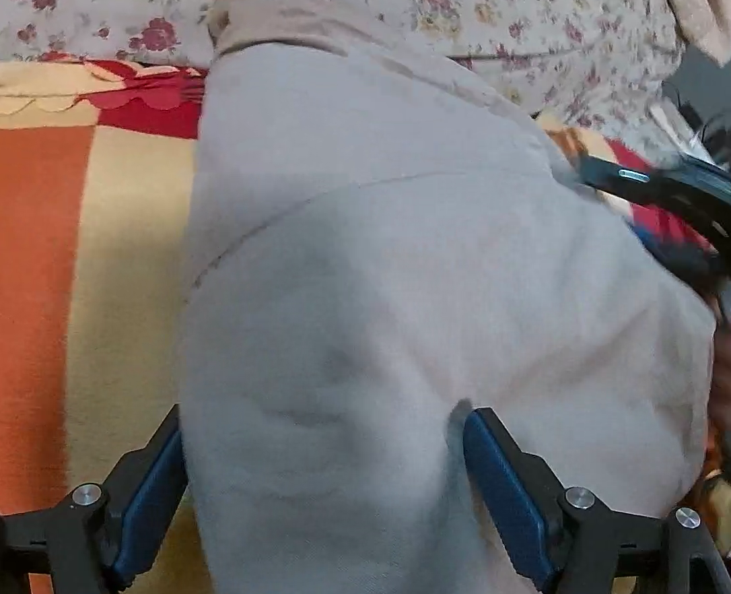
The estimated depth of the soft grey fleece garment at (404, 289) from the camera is 0.106 m.
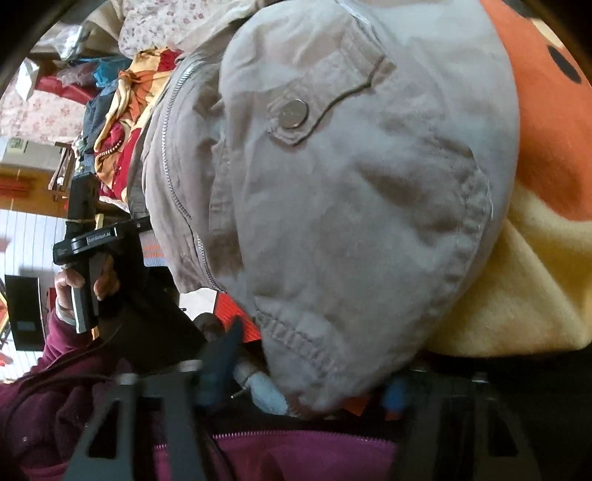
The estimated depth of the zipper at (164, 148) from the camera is 0.128 m.
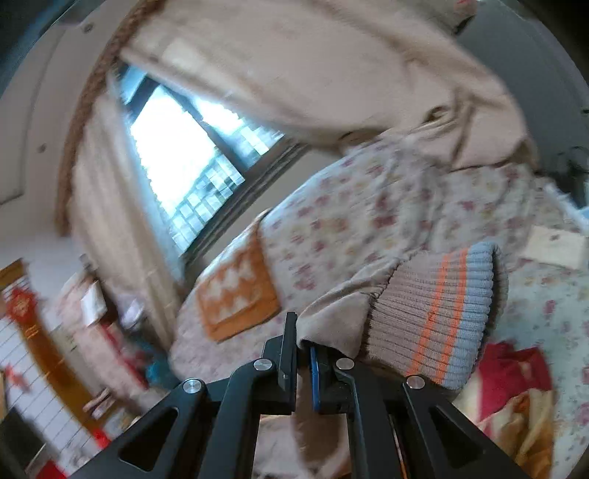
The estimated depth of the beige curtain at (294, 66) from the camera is 0.532 m.
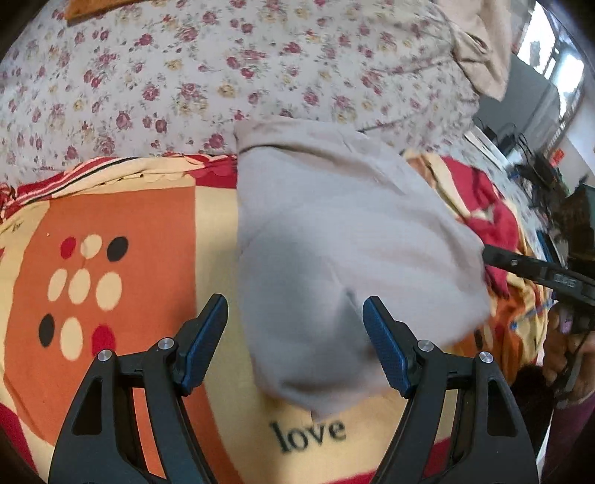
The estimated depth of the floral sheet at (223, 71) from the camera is 0.267 m.
